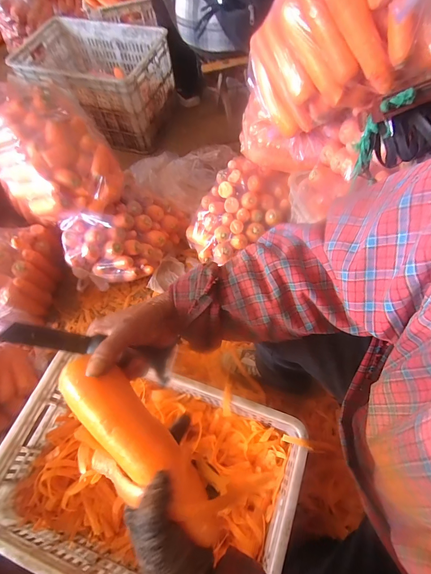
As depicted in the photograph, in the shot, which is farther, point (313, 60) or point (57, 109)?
point (57, 109)

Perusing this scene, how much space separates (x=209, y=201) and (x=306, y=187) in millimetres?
301

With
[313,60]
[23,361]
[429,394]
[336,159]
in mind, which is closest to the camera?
[429,394]

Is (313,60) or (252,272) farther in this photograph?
(313,60)

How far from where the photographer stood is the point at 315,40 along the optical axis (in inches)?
20.11

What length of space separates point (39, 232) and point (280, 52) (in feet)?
2.441

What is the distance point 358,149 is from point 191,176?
73.1 centimetres

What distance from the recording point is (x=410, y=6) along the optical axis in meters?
0.425

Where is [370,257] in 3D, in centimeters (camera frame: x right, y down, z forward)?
(13.1, -2.2, 24.7)

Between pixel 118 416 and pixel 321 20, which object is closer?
pixel 118 416

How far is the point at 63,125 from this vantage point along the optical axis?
790 mm

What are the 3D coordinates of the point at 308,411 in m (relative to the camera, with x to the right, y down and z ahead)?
(0.234, 0.317, 0.693)

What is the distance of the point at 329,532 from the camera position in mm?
548

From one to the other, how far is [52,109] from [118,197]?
0.232 meters

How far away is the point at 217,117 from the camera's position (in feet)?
4.647

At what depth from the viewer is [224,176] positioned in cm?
90.8

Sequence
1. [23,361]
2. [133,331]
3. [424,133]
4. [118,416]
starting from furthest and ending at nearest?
[23,361]
[424,133]
[133,331]
[118,416]

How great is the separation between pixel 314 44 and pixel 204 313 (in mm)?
484

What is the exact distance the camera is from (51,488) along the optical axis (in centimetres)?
52.7

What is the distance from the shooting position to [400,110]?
1.451ft

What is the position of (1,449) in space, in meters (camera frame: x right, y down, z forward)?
(-0.378, 0.292, 0.508)

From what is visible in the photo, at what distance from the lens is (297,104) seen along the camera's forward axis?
601mm

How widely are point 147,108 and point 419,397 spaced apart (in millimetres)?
1349
